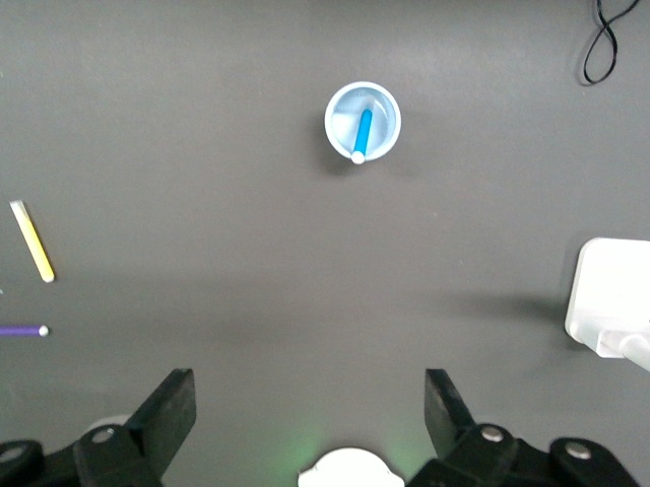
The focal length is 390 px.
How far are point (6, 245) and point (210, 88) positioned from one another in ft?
1.379

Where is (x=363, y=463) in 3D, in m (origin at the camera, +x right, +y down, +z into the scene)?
(0.060, 0.371, 0.664)

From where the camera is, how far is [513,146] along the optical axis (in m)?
0.562

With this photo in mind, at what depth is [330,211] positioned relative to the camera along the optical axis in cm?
59.4

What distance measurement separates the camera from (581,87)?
0.540 m

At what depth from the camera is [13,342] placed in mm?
668

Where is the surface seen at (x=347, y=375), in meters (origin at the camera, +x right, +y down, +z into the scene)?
(0.034, 0.220, 0.660)

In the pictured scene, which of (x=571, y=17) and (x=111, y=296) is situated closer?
(x=571, y=17)

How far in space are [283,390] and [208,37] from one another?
56.1 cm

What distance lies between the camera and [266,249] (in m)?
0.612

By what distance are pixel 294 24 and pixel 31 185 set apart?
0.466 metres

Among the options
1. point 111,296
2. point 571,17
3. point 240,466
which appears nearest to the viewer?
point 571,17

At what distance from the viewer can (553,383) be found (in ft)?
2.132

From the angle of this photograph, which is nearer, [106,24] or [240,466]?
[106,24]

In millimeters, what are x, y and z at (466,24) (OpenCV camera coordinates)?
(188, -298, 527)

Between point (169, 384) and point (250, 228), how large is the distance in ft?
1.575

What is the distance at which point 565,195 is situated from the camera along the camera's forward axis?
576 mm

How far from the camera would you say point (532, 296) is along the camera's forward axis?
615mm

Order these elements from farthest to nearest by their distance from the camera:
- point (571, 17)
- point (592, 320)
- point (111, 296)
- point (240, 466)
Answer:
point (240, 466) → point (111, 296) → point (592, 320) → point (571, 17)

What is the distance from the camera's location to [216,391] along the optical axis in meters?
0.676

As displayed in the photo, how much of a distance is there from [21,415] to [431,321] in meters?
0.743

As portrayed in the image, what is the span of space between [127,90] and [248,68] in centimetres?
18.0

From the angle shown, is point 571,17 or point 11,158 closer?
point 571,17
